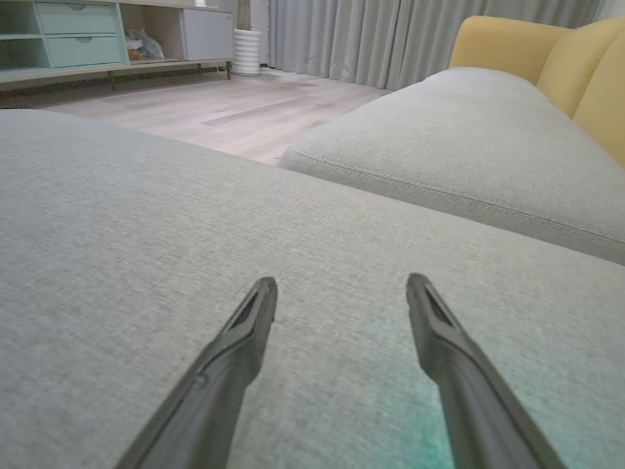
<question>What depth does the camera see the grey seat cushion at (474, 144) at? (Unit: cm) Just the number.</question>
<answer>46.5</answer>
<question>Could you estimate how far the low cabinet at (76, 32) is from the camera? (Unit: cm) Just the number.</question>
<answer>181.6</answer>
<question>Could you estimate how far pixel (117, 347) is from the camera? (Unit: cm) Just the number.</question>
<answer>11.2</answer>
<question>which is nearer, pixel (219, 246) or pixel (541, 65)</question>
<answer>pixel (219, 246)</answer>
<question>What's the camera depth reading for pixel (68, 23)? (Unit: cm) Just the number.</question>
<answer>177.2</answer>
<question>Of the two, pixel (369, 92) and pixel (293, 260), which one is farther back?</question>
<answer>pixel (369, 92)</answer>
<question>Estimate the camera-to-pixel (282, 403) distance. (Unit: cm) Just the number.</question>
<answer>9.7</answer>
